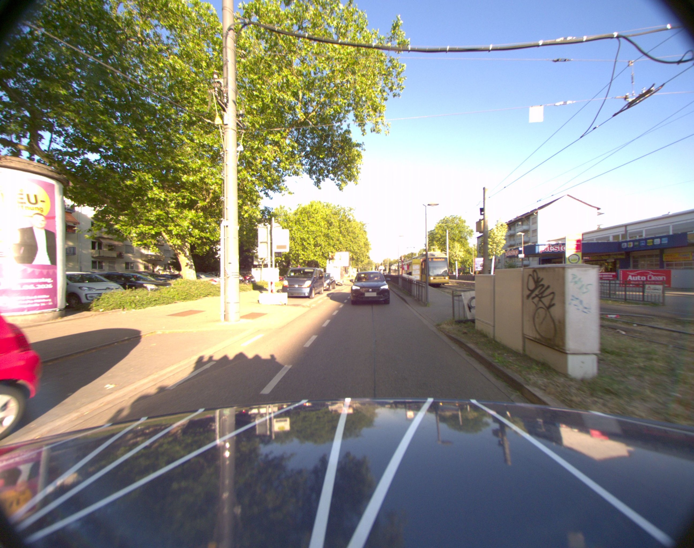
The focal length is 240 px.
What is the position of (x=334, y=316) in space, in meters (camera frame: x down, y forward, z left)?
(1.54, 9.52, 0.55)

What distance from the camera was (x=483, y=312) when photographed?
5155mm

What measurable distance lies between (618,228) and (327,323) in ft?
173

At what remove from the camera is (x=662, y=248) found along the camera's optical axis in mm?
31939

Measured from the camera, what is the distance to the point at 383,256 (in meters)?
49.5

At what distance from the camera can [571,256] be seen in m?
29.0

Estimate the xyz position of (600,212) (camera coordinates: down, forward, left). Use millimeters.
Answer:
(-13908, 52420, -54256)

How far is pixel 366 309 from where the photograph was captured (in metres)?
10.8

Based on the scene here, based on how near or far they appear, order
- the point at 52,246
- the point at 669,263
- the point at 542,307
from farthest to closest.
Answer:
1. the point at 669,263
2. the point at 52,246
3. the point at 542,307

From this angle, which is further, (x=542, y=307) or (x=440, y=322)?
(x=440, y=322)

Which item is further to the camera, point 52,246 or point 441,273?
point 441,273

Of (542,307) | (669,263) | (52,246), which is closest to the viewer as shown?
(542,307)

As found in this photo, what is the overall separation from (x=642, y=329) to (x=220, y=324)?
11.8m

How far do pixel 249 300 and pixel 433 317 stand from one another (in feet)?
32.8

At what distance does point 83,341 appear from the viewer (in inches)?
219

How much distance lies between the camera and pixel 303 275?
18.1 meters

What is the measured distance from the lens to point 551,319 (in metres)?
3.19

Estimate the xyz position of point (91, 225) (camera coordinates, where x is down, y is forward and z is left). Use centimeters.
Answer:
(-217, 1040, 1097)

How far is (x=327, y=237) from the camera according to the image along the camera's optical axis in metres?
41.8

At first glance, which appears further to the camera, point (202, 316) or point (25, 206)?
point (202, 316)

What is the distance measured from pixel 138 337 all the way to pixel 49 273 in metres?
3.22

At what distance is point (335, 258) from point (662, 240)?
4337cm

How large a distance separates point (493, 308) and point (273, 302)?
9295mm
